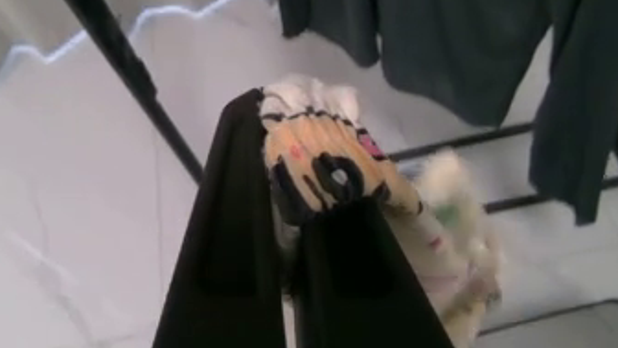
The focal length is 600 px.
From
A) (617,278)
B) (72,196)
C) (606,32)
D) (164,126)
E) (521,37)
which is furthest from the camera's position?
(72,196)

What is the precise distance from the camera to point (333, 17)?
83.2 cm

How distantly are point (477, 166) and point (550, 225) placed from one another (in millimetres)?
157

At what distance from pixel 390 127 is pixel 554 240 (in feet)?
1.15

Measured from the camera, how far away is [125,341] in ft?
3.64

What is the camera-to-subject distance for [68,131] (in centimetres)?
136.1

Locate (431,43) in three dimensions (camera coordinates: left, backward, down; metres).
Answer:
(-0.147, -0.754, -0.161)

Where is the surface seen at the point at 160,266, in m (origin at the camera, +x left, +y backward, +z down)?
(0.293, -1.171, 0.181)

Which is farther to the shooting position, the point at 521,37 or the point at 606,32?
the point at 521,37

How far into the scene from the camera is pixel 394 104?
4.133 ft

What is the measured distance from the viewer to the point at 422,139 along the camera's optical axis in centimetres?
121.1

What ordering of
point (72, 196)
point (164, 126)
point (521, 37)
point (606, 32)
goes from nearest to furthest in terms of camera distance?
point (606, 32) < point (521, 37) < point (164, 126) < point (72, 196)

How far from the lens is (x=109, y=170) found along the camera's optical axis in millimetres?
1293

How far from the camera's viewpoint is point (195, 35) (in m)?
1.44

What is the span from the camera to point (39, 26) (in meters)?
1.41

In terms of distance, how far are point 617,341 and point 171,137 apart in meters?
0.61

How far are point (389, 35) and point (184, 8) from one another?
0.83 metres

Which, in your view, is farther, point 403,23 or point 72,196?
point 72,196

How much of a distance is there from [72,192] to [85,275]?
0.20m

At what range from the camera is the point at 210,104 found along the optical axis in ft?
4.38

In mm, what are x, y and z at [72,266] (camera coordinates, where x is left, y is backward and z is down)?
(487, -1198, 191)

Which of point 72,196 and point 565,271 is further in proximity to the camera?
point 72,196

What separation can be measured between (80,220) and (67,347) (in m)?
0.26
